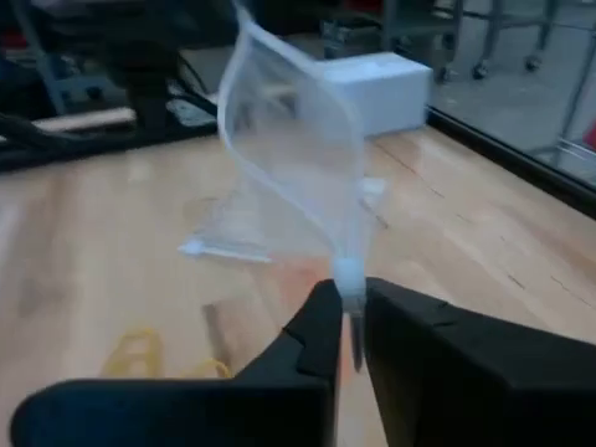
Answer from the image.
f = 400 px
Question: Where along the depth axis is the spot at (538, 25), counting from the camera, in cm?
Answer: 327.1 cm.

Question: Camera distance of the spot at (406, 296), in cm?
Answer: 8.8 cm.

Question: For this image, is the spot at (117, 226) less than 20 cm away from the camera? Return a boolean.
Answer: False

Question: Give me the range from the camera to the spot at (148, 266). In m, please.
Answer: 0.344 m.

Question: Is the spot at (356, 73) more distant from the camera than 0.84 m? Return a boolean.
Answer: False

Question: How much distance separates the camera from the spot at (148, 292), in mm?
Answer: 318 mm.

